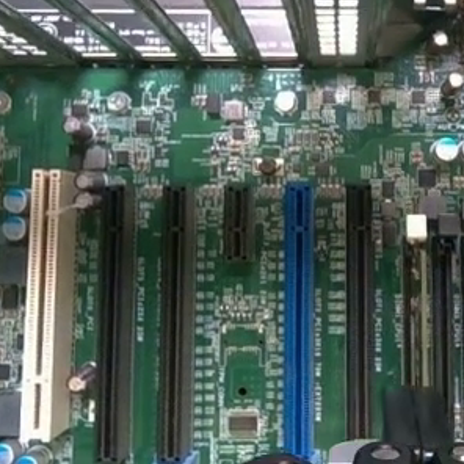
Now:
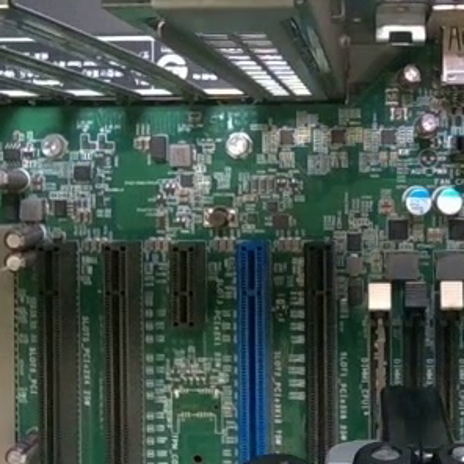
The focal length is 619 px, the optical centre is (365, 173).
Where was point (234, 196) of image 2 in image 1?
[280, 148]
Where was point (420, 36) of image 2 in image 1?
[451, 1]
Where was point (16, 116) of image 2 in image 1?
[84, 76]
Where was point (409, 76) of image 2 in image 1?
[439, 40]
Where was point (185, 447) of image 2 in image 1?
[231, 380]
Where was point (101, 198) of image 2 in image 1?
[159, 149]
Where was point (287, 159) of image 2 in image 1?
[329, 115]
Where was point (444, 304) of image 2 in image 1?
out of view
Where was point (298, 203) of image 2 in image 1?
[338, 154]
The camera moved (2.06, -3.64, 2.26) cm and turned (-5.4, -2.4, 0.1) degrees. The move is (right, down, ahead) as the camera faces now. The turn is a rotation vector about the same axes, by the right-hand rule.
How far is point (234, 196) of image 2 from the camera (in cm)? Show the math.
In image 1: (280, 148)
Lens distortion: small
Without the rotation = (280, 148) rotated by (5.4, 2.4, -0.1) degrees = (306, 90)
Shift in y = 90 - 196 = -106 px
Pixels from centre = 90 - 173 = -83 px
Depth = (focal length * move down - pixels from centre * move ahead) / shift = (619 * (-3.64) - (-83) * 2.26) / (-106) = (-2253.16 - (-187.58)) / (-106) = -2065.58 / (-106) = 19.5 cm
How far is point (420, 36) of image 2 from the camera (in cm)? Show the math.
In image 1: (451, 1)
Lens distortion: small
Without the rotation = (451, 1) rotated by (5.4, 2.4, -0.1) degrees = (480, -65)
Shift in y = -65 - 36 = -101 px
Pixels from centre = -65 - 173 = -238 px
Depth = (focal length * move down - pixels from centre * move ahead) / shift = (619 * (-3.64) - (-238) * 2.26) / (-101) = (-2253.16 - (-537.88)) / (-101) = -1715.28 / (-101) = 17.0 cm
